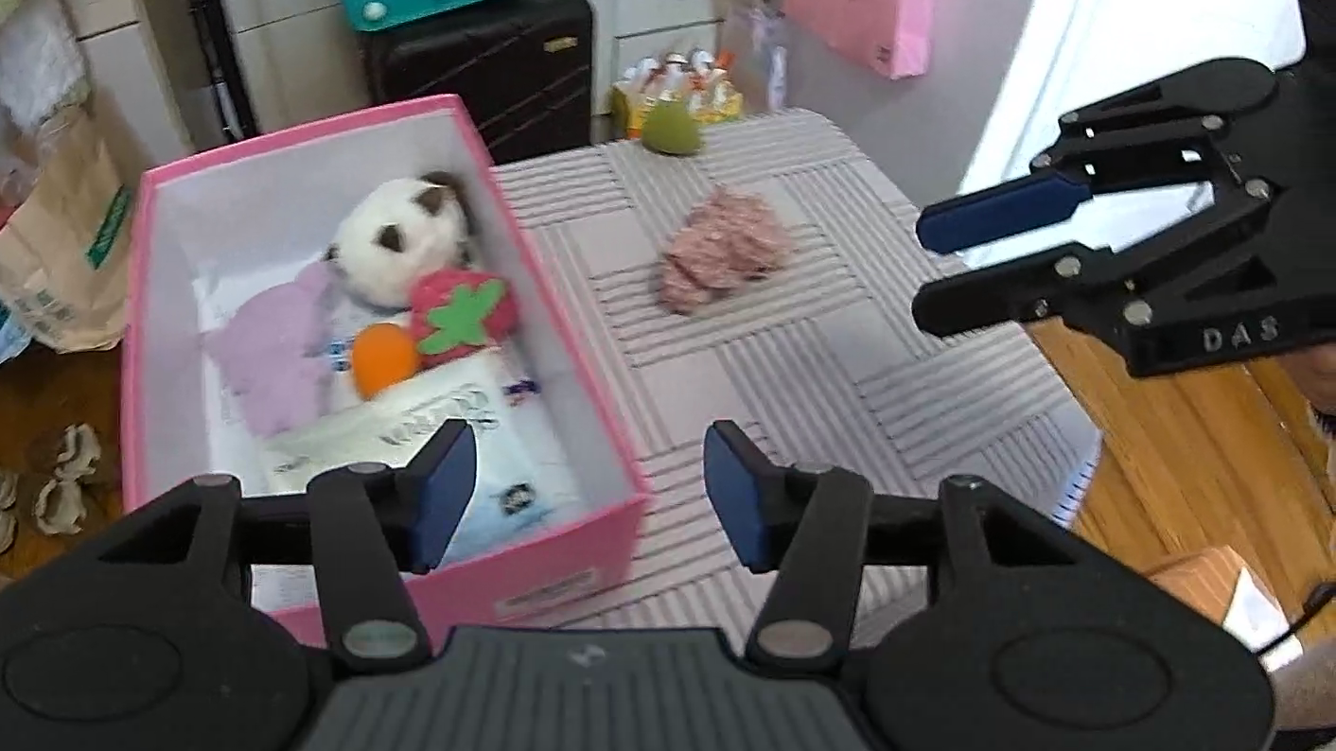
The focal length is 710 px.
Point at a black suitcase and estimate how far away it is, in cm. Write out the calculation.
Location: (484, 66)
Edges: (372, 104), (592, 52)
Size in pixels = sqrt((592 - 372)**2 + (104 - 52)**2) = 226 px
Actual size ~ 34.9 cm
Depth = focal length * actual size / size in pixels = 710 * 34.9 / 226 = 109.6 cm
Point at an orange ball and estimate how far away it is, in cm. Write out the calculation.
Location: (383, 354)
Edges: (349, 373), (414, 338)
Size in pixels = sqrt((414 - 349)**2 + (373 - 338)**2) = 74 px
Actual size ~ 4.0 cm
Depth = focal length * actual size / size in pixels = 710 * 4.0 / 74 = 38.4 cm
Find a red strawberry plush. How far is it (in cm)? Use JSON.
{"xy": [466, 313], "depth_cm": 38.0}
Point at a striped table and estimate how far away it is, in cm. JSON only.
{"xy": [864, 351], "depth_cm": 43.4}
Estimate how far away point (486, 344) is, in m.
0.38
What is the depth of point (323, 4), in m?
1.04
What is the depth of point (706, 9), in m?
1.38
